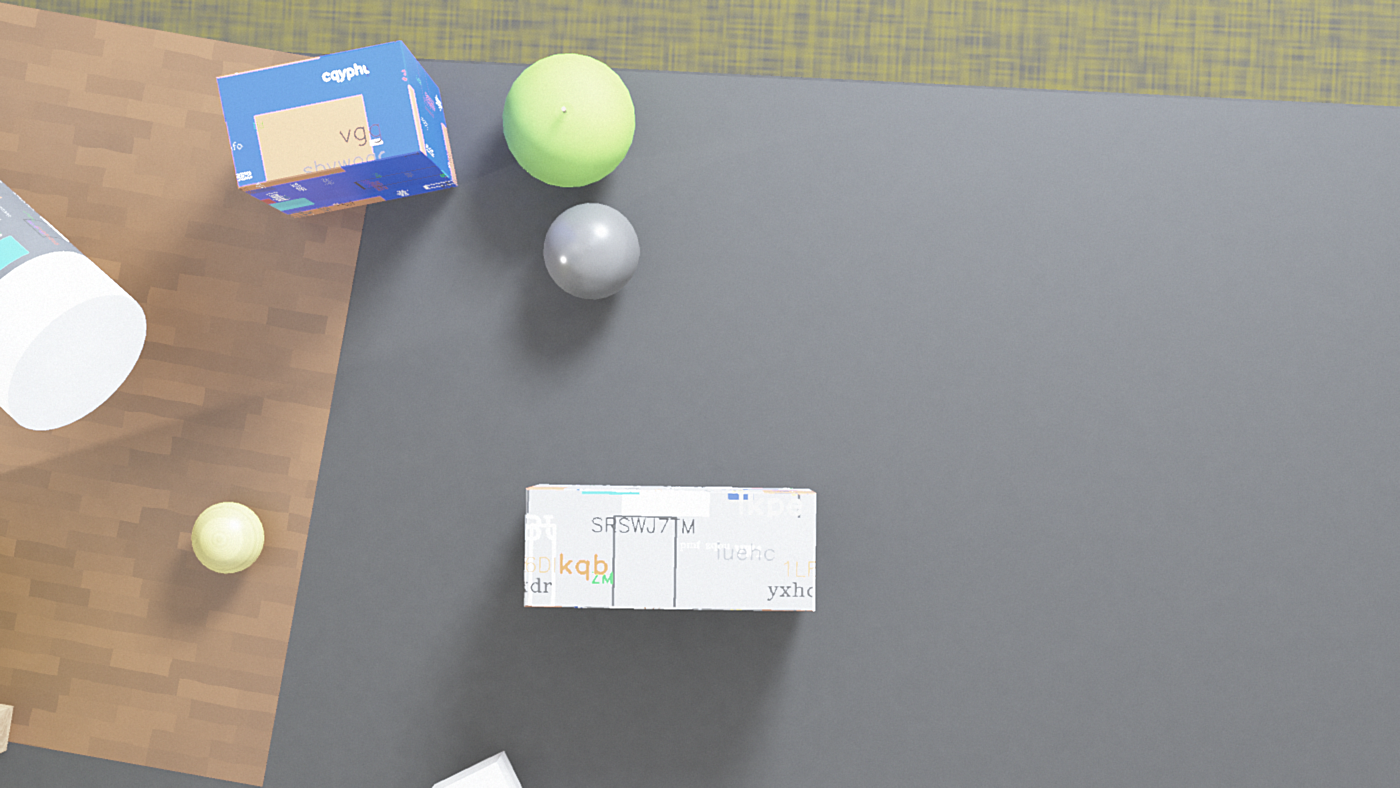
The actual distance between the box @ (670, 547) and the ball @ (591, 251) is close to 0.18 m.
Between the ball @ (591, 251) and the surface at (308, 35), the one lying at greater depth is the surface at (308, 35).
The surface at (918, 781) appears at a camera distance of 1.31 m.
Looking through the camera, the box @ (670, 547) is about 1.22 m away.
